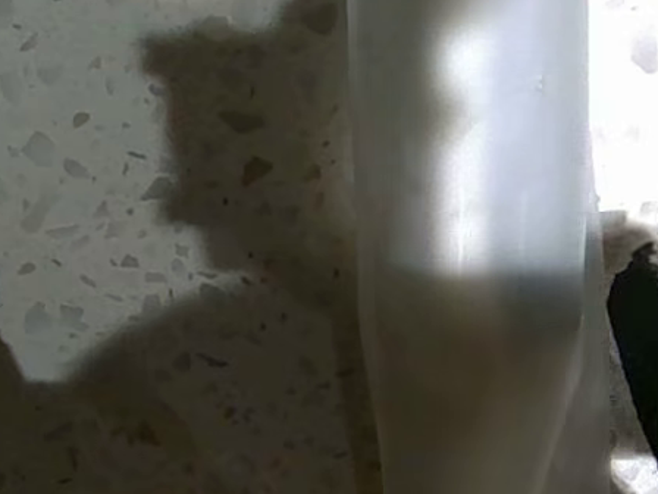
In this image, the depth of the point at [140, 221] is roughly 0.13 m.
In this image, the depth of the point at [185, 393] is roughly 0.14 m.
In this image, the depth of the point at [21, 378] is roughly 0.14 m.
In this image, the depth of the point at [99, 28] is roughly 0.12 m.
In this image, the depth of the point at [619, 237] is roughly 0.14 m.
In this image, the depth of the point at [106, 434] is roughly 0.15 m.
